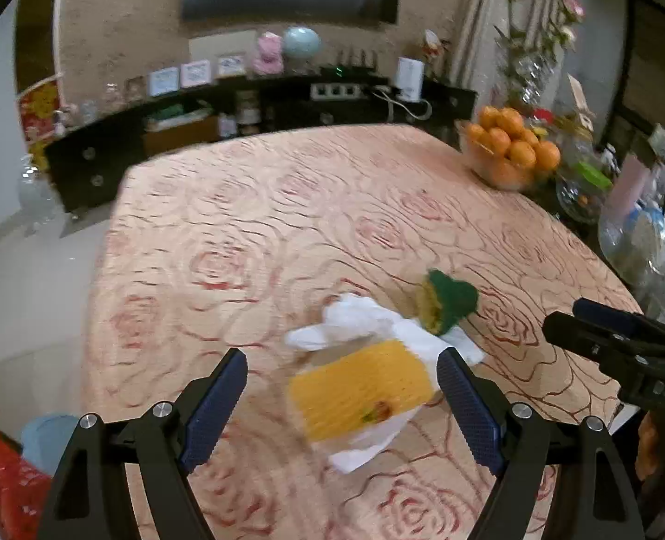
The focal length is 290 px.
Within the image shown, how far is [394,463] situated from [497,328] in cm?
15.0

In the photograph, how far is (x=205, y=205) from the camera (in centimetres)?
33.6

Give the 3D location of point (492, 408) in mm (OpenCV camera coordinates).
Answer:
(48, 42, 70)

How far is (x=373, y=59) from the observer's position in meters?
1.23

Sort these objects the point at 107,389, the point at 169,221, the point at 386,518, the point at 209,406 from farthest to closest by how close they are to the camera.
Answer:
1. the point at 169,221
2. the point at 107,389
3. the point at 386,518
4. the point at 209,406

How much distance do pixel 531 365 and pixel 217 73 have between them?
139.9cm

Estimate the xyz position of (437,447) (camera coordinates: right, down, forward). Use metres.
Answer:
(0.068, 0.116, 0.152)

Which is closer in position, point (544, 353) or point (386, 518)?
point (386, 518)

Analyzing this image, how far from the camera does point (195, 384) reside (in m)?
0.08

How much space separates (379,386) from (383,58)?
6.618 feet

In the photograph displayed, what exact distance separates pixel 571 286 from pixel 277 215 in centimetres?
37.5

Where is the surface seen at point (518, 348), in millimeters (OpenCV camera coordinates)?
(163, 68, 207)

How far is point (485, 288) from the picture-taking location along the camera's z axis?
25.8cm

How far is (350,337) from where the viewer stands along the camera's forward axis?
188 millimetres

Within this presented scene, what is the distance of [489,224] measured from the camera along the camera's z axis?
1.126 ft

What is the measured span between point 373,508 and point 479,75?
7.134 feet

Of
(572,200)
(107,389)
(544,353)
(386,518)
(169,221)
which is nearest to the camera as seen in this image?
(386,518)

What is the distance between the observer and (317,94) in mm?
1142

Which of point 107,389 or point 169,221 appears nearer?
point 107,389

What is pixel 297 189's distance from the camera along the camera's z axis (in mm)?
370

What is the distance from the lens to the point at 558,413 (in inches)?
6.25

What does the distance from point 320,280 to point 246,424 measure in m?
0.14

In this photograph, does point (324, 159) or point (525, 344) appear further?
point (324, 159)
